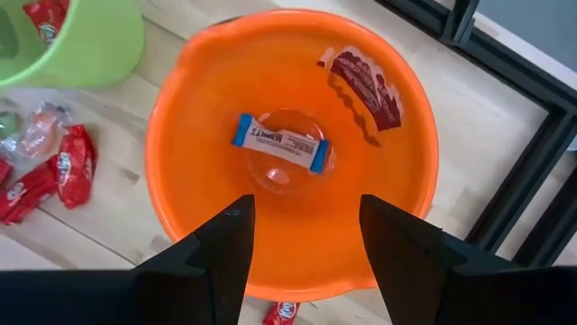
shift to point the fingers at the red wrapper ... Right: 1.7 inches / up: 1.3 inches
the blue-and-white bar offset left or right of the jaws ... Left: 0.6 inches
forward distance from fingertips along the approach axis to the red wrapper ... 4.2 inches
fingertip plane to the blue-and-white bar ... 7.0 inches
